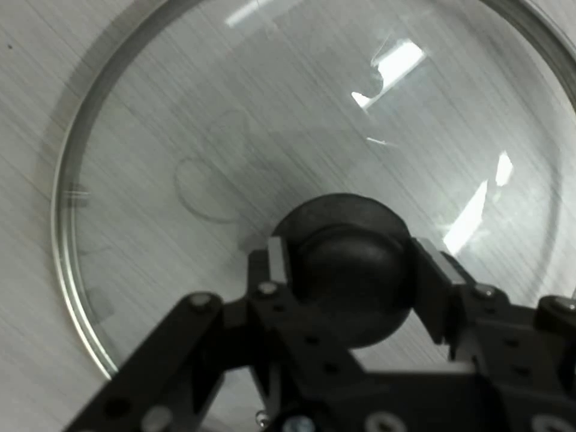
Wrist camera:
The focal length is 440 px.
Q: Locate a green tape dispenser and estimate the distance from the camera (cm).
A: not in frame
